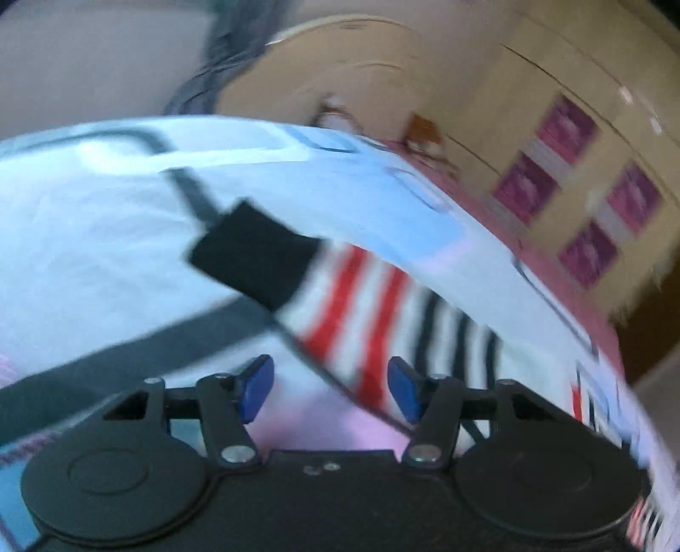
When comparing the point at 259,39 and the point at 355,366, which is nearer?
the point at 355,366

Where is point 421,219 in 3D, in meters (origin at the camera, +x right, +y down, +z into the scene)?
(0.109, -0.087, 0.384)

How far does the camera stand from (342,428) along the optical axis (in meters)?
0.151

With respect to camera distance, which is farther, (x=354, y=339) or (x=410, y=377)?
(x=354, y=339)

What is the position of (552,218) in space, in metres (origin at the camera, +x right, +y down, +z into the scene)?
(1.670, -0.543, 1.967)

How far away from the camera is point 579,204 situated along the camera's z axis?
1.795 meters

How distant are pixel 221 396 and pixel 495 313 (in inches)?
12.51

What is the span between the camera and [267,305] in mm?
181

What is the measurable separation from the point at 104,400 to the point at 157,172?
17.4cm

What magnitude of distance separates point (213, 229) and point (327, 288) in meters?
0.087

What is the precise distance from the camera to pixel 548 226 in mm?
2008

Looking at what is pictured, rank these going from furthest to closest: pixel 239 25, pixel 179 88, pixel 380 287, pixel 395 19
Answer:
pixel 395 19
pixel 179 88
pixel 239 25
pixel 380 287

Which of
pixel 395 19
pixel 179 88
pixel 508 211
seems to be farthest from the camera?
pixel 508 211

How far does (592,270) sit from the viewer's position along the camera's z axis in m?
1.891

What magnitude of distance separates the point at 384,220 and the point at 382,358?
0.578ft

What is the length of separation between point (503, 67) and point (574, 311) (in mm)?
1838

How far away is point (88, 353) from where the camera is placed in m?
0.109

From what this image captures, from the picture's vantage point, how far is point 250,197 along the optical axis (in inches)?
9.41

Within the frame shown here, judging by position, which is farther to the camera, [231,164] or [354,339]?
[231,164]

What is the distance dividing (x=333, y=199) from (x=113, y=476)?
29.0 centimetres

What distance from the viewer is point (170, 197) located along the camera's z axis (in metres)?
0.195

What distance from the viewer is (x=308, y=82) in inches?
33.94

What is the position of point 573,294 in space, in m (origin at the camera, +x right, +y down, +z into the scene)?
(1.427, 0.037, 1.501)
